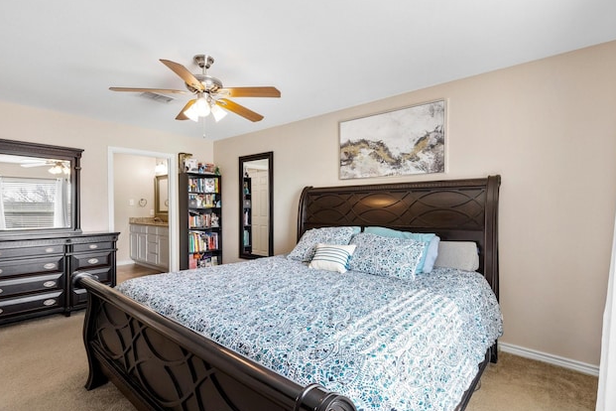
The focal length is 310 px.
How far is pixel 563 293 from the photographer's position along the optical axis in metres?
2.37

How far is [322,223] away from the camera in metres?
3.66

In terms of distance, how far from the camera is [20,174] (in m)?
3.48

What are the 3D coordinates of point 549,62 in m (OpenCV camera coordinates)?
(1.90, -1.13, 2.43)

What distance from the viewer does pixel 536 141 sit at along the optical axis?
2469 millimetres

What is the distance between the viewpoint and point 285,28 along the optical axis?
6.74 feet

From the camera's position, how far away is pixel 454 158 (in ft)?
9.41

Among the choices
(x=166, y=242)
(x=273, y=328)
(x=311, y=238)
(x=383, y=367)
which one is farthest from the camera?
(x=166, y=242)

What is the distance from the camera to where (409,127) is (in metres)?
3.11

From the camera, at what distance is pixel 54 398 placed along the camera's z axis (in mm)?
1983

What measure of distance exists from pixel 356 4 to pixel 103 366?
2.83 meters

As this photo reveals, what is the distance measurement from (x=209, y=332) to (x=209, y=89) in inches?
71.4

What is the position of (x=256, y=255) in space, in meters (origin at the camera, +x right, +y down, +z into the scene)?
(-0.80, 0.77, 4.72)

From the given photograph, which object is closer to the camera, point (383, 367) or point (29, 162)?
point (383, 367)

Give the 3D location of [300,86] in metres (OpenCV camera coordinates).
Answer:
(-0.08, -1.17, 3.03)

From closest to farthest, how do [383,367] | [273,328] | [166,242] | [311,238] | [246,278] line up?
[383,367] < [273,328] < [246,278] < [311,238] < [166,242]

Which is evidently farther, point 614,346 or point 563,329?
point 563,329

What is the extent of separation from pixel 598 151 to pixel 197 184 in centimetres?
479

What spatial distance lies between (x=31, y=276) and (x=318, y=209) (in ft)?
10.6

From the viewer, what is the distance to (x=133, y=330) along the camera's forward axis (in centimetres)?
177

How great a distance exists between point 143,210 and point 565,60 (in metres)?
7.17

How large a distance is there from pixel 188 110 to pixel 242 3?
992mm
